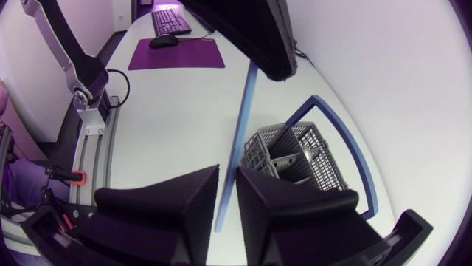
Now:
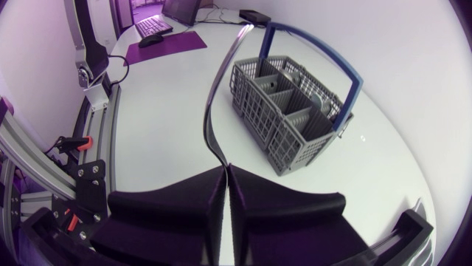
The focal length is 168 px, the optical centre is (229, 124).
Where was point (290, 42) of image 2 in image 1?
[311, 79]
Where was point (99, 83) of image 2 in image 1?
[96, 107]
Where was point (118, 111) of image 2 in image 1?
[115, 136]
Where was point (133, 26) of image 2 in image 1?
[150, 14]
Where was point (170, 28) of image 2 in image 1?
[188, 30]
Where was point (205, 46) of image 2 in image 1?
[223, 65]
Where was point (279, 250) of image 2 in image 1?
on the gripper
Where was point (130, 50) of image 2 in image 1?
[139, 49]
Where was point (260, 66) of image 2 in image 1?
[282, 134]
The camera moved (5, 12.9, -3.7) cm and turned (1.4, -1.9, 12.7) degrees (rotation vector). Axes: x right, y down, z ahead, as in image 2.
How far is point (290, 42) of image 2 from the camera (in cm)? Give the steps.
In image 1: (311, 79)
Lens distortion: too large to triangulate
Depth ~ 76.6 cm
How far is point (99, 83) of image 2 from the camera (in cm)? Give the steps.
In image 1: (96, 107)
Lens distortion: too large to triangulate
Depth ~ 30.5 cm
